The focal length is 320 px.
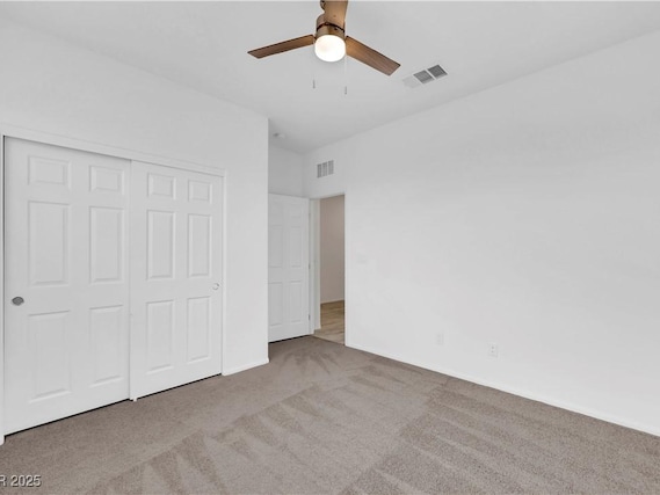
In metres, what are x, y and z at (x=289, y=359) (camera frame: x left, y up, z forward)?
(0.48, -1.36, 3.94)

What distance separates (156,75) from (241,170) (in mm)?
1122

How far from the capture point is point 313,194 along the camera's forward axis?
199 inches

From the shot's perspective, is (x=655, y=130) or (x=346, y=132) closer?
(x=655, y=130)

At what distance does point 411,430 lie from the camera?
2357 mm

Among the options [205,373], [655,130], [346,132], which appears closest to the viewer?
[655,130]

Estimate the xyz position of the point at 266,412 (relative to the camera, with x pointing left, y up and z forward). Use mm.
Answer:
(513, -1346, 2671)

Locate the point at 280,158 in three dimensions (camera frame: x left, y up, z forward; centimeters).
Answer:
(75, 136, 497)

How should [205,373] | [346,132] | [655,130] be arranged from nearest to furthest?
[655,130]
[205,373]
[346,132]

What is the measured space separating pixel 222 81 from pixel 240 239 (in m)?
1.57

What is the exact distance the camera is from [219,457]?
6.93 feet

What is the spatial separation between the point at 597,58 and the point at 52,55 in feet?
13.9

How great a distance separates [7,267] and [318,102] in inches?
116

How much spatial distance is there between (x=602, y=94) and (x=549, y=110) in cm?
37

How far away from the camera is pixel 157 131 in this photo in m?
3.08

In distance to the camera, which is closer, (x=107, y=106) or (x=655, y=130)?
(x=655, y=130)

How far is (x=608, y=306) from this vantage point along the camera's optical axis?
2412 millimetres

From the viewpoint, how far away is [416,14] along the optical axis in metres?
2.17

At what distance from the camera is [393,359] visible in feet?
12.8

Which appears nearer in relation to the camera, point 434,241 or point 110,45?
point 110,45

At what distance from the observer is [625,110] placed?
7.72 feet

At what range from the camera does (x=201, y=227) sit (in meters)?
3.37

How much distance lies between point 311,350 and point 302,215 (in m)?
2.03
